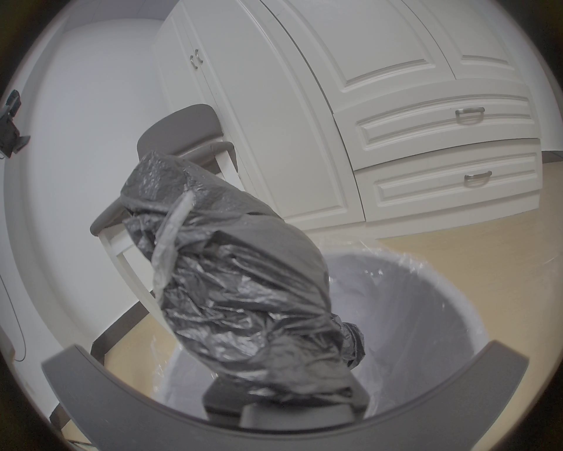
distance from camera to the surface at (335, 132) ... 40 cm.
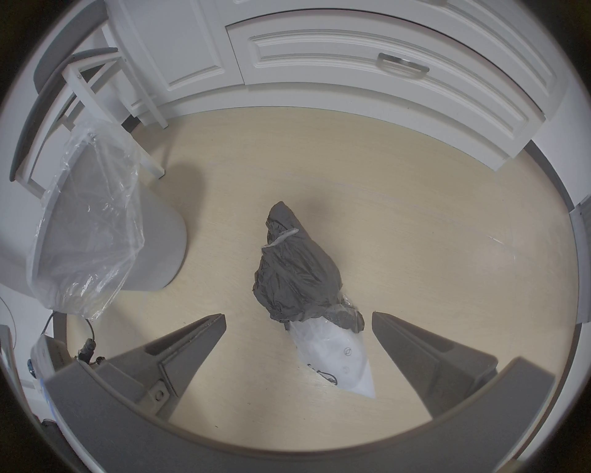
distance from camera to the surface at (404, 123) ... 31 cm.
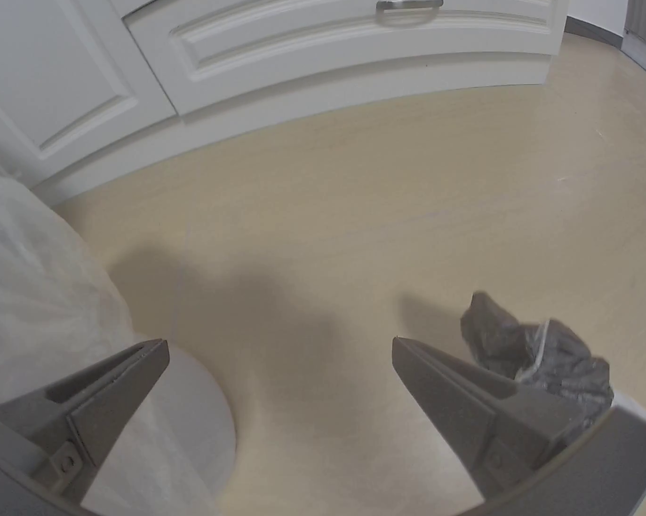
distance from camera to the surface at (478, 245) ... 26 cm.
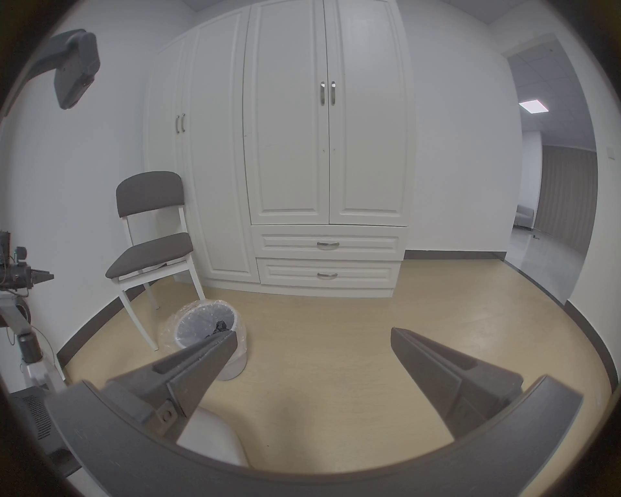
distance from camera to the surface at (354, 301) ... 94 cm.
